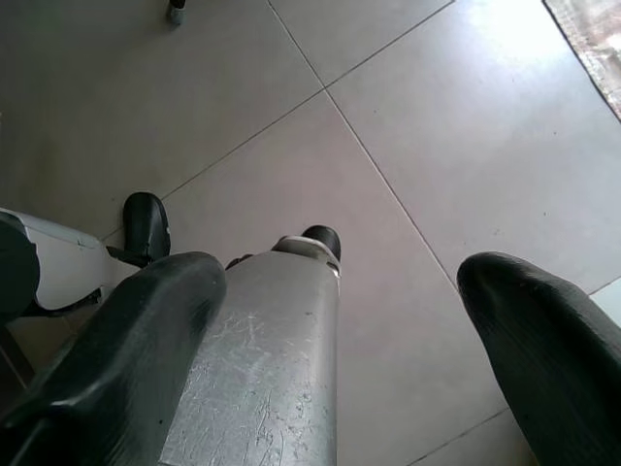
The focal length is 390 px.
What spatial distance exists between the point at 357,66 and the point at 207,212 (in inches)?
13.07

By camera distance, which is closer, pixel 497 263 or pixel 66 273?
pixel 497 263

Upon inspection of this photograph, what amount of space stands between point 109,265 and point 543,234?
2.022 feet

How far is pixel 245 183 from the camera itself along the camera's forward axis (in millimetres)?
635

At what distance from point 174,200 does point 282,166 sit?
18.7 centimetres

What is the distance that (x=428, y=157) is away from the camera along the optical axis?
61.6 cm

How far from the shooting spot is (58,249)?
0.339 meters

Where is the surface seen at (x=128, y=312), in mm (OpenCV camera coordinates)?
(-30, 14, 65)

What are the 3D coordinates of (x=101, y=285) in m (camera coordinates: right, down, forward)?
(-0.220, 0.063, 0.418)

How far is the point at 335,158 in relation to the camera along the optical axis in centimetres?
62.5

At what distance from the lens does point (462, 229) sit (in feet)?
2.036

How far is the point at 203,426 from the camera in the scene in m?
0.092

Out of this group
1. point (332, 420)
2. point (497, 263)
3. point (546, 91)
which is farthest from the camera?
point (546, 91)

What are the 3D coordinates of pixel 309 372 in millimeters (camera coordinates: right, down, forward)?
(0, 45, 121)

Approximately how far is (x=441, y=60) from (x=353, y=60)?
0.134 m

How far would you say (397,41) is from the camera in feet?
1.993

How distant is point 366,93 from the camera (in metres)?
0.616

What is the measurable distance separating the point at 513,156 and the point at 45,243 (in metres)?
0.618

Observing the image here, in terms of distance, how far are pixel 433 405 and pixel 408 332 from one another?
13.0 centimetres

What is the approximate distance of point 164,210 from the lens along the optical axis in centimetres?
64.7

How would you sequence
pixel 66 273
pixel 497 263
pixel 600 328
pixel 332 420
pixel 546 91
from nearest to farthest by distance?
pixel 600 328 → pixel 497 263 → pixel 332 420 → pixel 66 273 → pixel 546 91

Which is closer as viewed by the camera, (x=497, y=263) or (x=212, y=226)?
(x=497, y=263)

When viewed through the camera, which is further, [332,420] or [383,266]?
[383,266]
